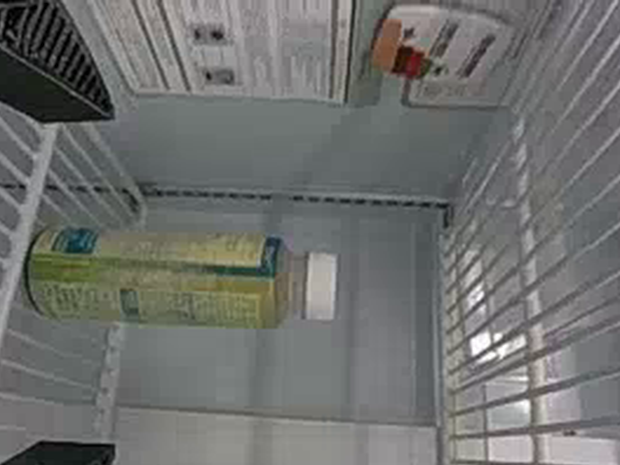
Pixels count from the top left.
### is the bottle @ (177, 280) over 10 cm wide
no

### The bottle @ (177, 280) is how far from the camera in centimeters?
approx. 28.1 cm

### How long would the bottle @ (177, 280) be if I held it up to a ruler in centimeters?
approx. 17.3 cm

